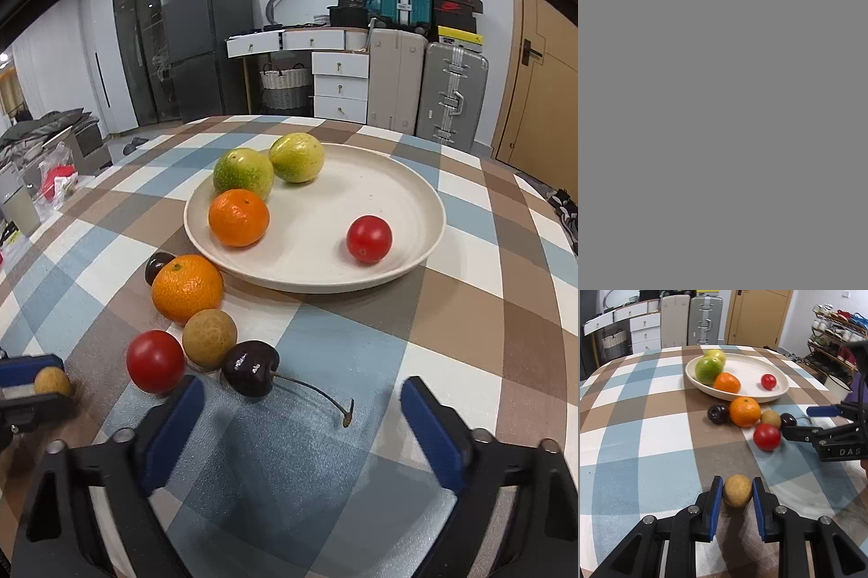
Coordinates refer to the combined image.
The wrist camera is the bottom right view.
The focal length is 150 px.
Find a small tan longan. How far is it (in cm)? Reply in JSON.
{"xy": [738, 490], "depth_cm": 10.8}
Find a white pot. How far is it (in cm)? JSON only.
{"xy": [837, 386], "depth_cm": 93.4}
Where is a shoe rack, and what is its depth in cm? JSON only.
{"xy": [836, 338], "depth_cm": 91.3}
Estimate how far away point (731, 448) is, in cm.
17.2
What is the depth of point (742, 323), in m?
1.625
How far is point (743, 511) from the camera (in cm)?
12.8
